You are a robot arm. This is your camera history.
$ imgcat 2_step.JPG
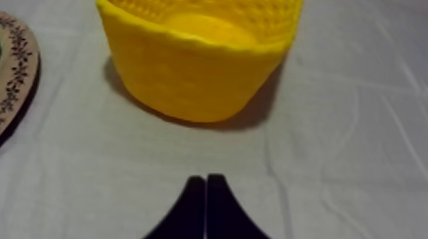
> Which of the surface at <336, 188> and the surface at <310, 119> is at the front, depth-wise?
surface at <336, 188>
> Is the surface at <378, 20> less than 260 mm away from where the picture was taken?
nope
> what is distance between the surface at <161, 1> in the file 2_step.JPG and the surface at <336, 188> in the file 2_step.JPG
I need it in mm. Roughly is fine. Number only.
301
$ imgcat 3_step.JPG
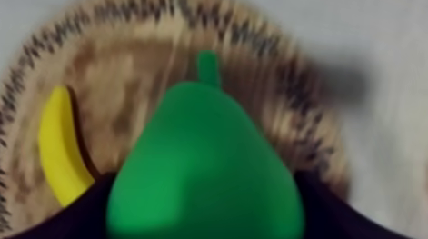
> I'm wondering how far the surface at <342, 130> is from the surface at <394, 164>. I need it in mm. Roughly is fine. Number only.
49
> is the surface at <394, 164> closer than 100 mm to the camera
nope
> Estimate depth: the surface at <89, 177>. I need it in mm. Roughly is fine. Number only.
236
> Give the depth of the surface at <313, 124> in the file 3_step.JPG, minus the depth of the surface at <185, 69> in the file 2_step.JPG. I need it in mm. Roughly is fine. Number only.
-49
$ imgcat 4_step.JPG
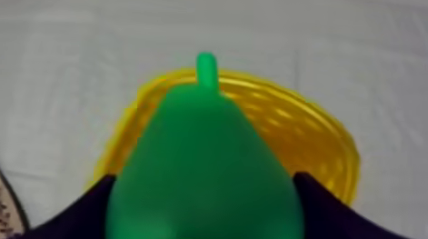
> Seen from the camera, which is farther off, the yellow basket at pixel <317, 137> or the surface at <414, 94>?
surface at <414, 94>
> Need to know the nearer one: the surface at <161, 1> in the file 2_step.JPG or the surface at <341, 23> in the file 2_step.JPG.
surface at <161, 1> in the file 2_step.JPG
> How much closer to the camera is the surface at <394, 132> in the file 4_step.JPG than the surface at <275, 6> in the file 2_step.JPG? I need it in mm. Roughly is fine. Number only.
61
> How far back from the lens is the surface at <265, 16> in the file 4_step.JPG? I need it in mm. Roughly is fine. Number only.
390
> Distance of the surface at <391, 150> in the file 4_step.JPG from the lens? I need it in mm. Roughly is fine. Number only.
347
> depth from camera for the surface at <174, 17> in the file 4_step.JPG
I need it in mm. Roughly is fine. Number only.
387
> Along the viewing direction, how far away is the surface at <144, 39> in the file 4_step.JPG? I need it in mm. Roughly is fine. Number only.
378
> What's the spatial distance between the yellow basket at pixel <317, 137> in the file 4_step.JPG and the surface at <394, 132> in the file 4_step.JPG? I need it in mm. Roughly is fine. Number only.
142
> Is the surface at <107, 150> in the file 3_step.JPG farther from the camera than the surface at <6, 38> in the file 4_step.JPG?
nope
